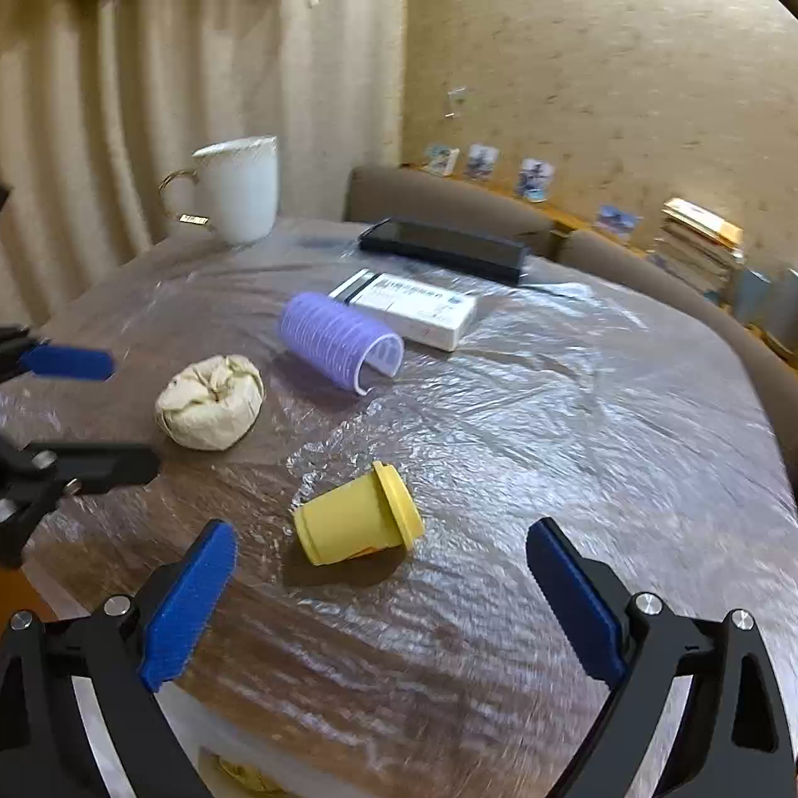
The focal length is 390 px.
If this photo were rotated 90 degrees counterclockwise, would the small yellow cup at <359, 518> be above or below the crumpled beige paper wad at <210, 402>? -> above
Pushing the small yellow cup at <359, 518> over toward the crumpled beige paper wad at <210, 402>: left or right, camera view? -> left
